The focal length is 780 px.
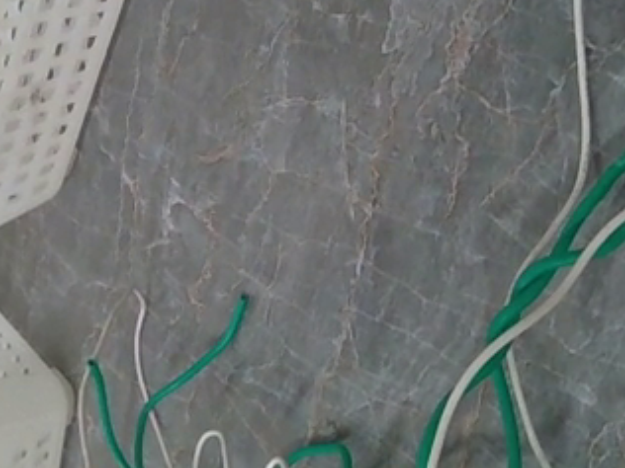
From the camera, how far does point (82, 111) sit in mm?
308

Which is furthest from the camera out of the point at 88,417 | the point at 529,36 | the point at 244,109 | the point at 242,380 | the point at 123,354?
the point at 88,417

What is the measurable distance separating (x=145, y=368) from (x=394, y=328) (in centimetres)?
13.4

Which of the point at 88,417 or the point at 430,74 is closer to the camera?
the point at 430,74

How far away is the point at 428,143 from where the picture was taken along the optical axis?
0.702 feet

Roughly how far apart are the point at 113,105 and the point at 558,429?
20.4 centimetres

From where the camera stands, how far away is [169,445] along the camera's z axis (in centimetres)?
32.3

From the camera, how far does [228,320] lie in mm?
284

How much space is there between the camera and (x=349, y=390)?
251 millimetres

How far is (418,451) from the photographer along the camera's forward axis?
23.6cm

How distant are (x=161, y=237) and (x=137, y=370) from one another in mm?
63

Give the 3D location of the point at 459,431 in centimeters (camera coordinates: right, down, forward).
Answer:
(4.1, 5.4, 22.6)

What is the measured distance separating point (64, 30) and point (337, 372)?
0.15 m

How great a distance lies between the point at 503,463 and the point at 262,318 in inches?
3.66

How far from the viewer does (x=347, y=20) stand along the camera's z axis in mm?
224

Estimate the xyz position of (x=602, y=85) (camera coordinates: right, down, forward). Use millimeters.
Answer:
(67, -35, 180)

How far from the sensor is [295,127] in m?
0.24

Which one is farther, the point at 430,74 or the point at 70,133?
the point at 70,133

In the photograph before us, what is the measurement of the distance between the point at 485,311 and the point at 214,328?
0.374ft

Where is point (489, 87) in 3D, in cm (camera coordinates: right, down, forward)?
(4.5, -3.8, 19.9)

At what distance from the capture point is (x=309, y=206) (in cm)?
24.8

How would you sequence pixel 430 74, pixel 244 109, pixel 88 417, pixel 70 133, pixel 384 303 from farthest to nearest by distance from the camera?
pixel 88 417, pixel 70 133, pixel 244 109, pixel 384 303, pixel 430 74
